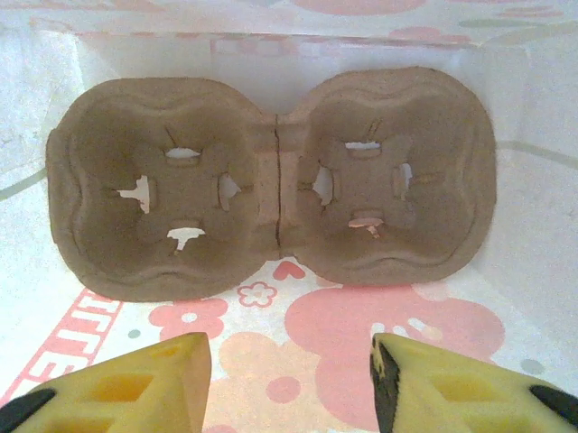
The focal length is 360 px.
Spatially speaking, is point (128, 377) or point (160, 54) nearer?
point (128, 377)

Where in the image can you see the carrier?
(272, 180)

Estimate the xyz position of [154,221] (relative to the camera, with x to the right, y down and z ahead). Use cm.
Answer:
(-8.2, 0.2, 22.5)

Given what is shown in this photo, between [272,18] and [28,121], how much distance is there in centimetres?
14.8

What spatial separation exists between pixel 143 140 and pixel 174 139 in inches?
0.74

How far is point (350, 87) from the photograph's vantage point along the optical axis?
0.203 meters

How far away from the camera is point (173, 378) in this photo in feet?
0.222

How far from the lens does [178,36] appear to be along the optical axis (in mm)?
193

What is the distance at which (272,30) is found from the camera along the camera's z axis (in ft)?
0.642

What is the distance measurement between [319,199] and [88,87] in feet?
0.491

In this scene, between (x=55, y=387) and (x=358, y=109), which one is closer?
(x=55, y=387)

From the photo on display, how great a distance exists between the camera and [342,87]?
0.203 metres

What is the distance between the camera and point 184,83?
199 millimetres

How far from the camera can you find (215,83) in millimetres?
201

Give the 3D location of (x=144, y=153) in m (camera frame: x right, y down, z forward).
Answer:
(-0.085, -0.039, 0.213)

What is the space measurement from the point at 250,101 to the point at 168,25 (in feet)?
0.192

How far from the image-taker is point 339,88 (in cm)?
20.3

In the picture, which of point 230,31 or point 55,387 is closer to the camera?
point 55,387
